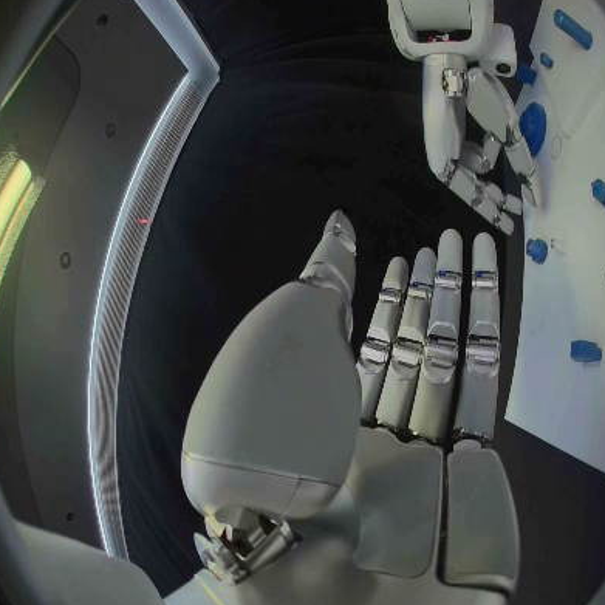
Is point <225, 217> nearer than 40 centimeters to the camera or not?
No.
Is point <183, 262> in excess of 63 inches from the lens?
No.
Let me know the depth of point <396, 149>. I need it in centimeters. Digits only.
58.4
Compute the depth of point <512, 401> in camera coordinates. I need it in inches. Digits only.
6.0
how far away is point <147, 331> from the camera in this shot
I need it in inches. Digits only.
34.8
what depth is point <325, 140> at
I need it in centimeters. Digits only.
68.6
